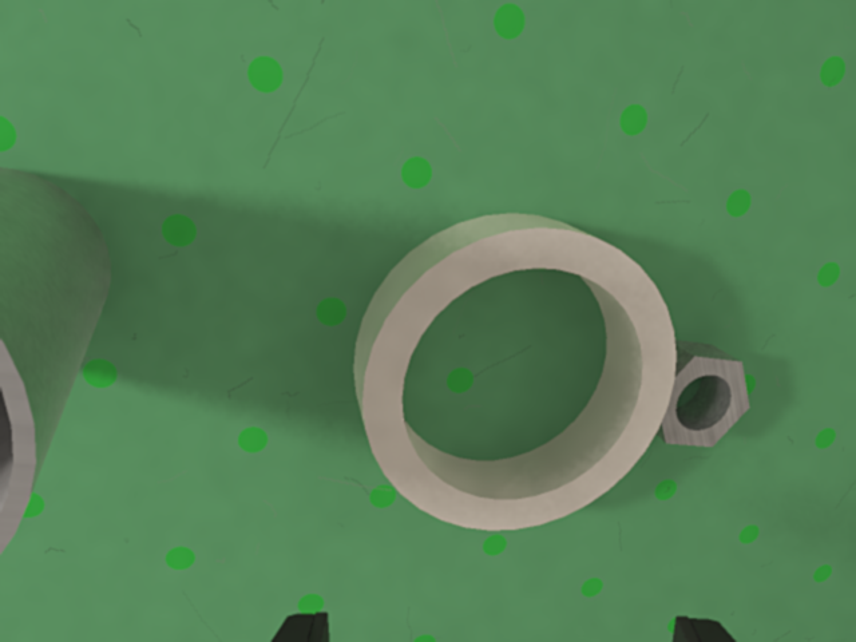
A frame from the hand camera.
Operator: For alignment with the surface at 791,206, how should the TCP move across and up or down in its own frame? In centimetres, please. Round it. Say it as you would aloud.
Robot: right by eleven centimetres; up by six centimetres
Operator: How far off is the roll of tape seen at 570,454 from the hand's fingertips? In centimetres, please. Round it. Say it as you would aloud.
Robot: ten centimetres
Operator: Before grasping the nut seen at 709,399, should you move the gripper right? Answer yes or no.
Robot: yes
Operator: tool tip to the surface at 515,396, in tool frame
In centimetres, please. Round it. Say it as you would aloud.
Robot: right by one centimetre; up by zero centimetres; forward by ten centimetres
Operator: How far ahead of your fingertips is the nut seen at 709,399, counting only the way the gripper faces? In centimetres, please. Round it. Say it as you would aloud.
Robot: eleven centimetres
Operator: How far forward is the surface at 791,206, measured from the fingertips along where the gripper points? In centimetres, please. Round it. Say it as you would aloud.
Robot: thirteen centimetres
